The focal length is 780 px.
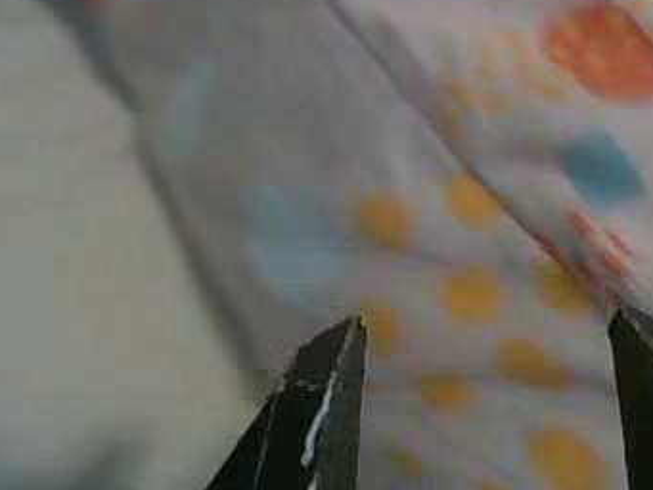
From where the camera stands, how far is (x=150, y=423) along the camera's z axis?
0.247m

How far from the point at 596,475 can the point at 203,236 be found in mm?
129

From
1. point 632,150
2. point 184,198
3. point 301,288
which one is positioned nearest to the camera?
point 632,150

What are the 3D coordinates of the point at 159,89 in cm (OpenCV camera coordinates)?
(-5.0, -4.7, 24.1)

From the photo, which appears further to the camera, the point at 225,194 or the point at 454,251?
the point at 225,194

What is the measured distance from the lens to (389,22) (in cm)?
17.3

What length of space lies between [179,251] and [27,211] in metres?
0.050

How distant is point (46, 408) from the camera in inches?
9.63

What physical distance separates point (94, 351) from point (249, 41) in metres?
0.111

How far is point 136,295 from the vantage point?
0.257 m

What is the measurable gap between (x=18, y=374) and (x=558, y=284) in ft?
0.553

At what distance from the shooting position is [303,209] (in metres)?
0.190

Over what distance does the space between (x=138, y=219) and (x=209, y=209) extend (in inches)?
2.02

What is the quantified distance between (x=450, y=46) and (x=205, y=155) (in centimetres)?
8.4

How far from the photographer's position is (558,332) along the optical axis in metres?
0.152

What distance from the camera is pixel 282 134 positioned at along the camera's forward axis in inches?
7.64

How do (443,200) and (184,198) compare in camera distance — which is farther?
(184,198)

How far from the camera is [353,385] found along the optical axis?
0.352 feet

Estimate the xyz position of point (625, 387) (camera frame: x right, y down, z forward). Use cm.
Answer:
(4.0, 1.9, 10.1)

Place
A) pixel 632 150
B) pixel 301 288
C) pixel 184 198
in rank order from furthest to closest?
pixel 184 198 > pixel 301 288 > pixel 632 150

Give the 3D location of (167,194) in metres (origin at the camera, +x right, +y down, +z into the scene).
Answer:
(-0.051, -0.017, 0.262)

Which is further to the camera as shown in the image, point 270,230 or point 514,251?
point 270,230

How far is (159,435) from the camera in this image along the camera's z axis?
0.246 m
